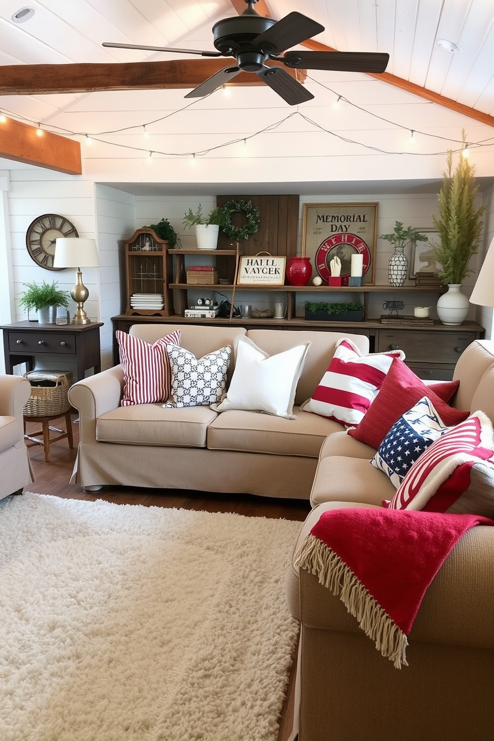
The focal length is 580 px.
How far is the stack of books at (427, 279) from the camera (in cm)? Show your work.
Edge pixels: (415, 279), (441, 280)
Actual span: about 20.7 cm
Span in the image = sqrt((441 - 415)^2 + (280 - 279)^2) = 26 px
Distance = focal length * actual span / span in the image = 580 * 20.7 / 26 = 461.8 cm
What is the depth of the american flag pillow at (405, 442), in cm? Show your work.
Edge pixels: (431, 403), (375, 468)
Actual span: about 32.8 cm
Span in the image = sqrt((431 - 375)^2 + (468 - 403)^2) = 86 px
Distance = focal length * actual span / span in the image = 580 * 32.8 / 86 = 221.2 cm
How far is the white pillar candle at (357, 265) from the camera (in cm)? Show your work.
Edge pixels: (357, 253), (356, 277)
Actual span: about 19.4 cm
Span in the image = sqrt((357 - 356)^2 + (277 - 253)^2) = 24 px
Distance = focal length * actual span / span in the image = 580 * 19.4 / 24 = 468.8 cm
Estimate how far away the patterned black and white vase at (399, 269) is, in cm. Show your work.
Edge pixels: (397, 246), (397, 287)
Actual span: about 33.1 cm
Span in the image = 287 - 246 = 41 px
Distance = focal length * actual span / span in the image = 580 * 33.1 / 41 = 468.2 cm
